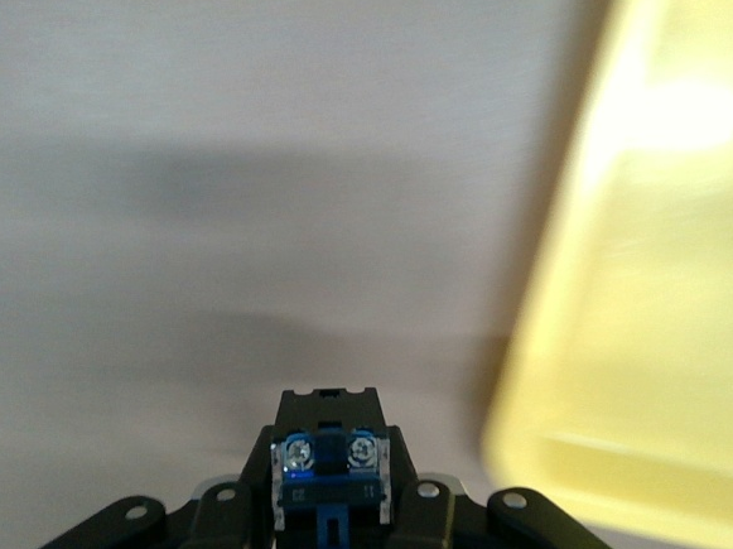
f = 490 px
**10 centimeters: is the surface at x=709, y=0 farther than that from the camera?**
Yes

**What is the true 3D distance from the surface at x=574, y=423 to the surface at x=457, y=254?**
It comes to 10.5 centimeters.

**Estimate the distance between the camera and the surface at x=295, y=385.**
24.6 centimeters from the camera.

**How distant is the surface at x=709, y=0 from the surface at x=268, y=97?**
Roughly 18.2 centimeters in a straight line.

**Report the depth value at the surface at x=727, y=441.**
Approximately 23.7 centimeters.

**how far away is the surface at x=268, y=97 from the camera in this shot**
Around 21.3 centimeters.

